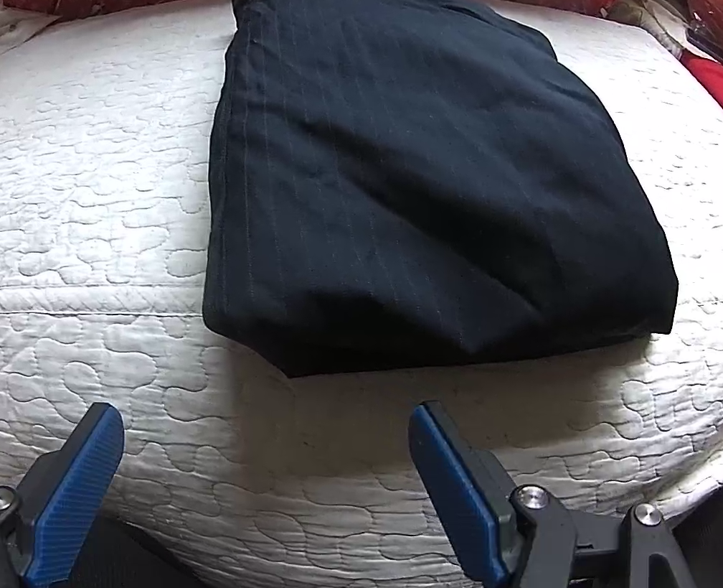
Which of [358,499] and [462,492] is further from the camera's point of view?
[358,499]

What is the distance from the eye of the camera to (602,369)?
19.8 cm

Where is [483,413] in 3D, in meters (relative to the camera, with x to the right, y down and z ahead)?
(0.055, 0.052, 0.187)

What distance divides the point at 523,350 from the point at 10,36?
0.710 m

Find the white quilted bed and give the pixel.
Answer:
[15,221]

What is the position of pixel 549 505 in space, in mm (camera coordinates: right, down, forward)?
(39, 41, 75)

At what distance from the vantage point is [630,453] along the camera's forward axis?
17.6cm

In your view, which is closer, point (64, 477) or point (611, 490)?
point (64, 477)

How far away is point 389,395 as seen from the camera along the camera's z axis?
0.614ft

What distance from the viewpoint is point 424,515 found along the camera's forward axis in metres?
0.166

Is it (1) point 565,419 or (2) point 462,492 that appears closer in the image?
(2) point 462,492

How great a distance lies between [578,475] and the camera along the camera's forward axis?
175 mm

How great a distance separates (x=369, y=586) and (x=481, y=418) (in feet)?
0.287

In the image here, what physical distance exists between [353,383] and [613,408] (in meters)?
0.131

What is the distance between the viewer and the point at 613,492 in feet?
0.563

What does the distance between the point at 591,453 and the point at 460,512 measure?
0.131 meters

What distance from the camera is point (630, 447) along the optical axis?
17.7cm

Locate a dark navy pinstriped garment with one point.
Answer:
(423, 179)

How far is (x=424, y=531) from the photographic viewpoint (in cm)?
16.5
